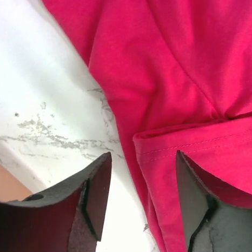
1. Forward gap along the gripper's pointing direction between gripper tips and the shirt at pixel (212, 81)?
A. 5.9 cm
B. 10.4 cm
A.
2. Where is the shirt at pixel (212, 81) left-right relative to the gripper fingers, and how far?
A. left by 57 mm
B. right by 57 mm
B.
